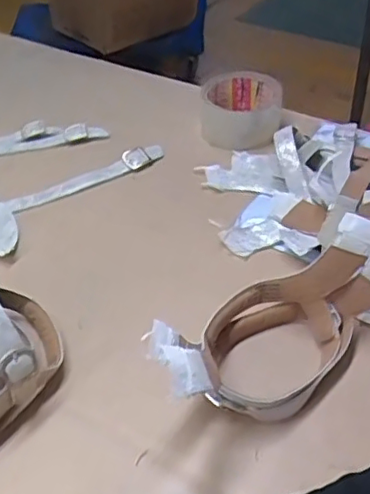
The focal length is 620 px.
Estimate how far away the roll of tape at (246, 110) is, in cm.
70.1
